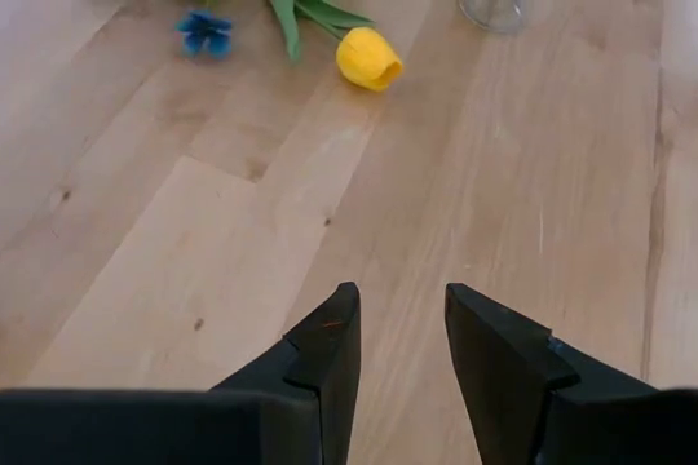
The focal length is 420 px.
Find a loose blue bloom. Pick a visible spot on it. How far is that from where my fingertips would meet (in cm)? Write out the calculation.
Where the fingertips would meet: at (402, 310), depth: about 11.0 cm
Loose blue bloom: at (206, 30), depth: about 27.3 cm
Ahead = object depth - fingertip depth = 27.3 - 11.0 = 16.3 cm
Right of the fingertips: about -11.4 cm
Down from the fingertips: about -15.5 cm
Total distance = sqrt(ahead^2 + right^2 + down^2) = sqrt(16.3^2 + (-11.4)^2 + (-15.5)^2) = 25.2 cm
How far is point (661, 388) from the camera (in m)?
0.228
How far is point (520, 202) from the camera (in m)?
0.263
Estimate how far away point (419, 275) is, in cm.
23.4
